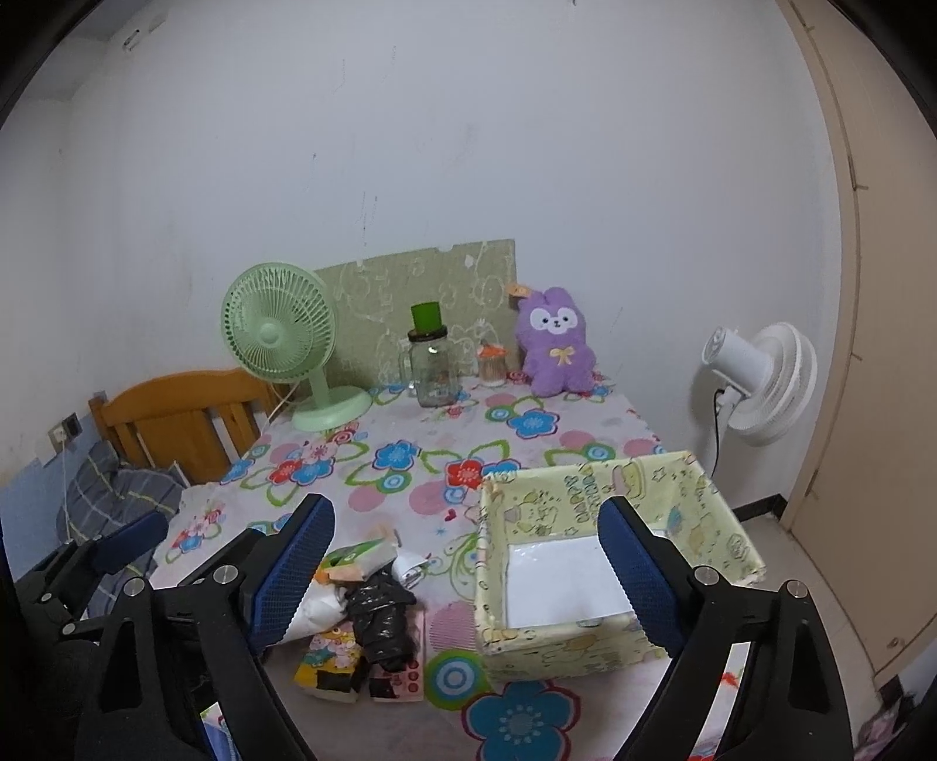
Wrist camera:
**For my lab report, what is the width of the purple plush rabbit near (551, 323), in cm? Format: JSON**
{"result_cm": 11.9}

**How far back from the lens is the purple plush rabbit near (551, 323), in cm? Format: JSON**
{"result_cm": 64.6}

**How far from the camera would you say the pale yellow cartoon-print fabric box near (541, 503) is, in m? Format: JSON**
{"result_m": 0.308}

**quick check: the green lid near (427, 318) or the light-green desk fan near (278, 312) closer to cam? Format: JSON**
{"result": "light-green desk fan"}

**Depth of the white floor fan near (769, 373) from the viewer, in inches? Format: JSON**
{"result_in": 22.0}

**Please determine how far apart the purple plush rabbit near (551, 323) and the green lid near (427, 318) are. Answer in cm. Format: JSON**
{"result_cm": 22.7}

